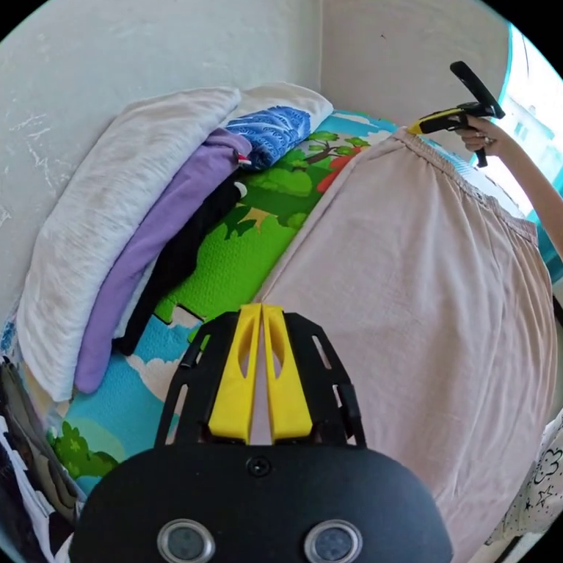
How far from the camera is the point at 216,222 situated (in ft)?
1.084

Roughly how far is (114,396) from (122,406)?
2.3 cm

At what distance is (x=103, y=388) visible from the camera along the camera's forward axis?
0.767ft

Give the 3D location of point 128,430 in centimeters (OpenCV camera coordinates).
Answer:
(-23.5, 22.6, 21.0)

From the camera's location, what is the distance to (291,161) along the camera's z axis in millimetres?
417

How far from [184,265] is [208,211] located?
0.090 metres

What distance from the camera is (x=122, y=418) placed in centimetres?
21.8

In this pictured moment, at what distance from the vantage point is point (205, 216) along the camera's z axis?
0.293m

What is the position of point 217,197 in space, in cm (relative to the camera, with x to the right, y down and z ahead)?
(-9.8, -13.4, 30.4)

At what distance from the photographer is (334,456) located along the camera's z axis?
43 mm

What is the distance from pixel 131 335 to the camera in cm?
24.4

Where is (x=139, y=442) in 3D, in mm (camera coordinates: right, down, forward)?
(-212, 238, 204)

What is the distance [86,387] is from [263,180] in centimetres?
46.9

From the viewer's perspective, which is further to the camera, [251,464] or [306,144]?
[306,144]

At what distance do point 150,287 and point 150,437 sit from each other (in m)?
0.226

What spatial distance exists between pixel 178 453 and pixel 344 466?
47mm

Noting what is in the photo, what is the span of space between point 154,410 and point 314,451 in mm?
304

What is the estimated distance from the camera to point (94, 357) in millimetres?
194

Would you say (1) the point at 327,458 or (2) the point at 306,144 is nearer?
(1) the point at 327,458

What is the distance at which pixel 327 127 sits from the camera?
50.4 cm
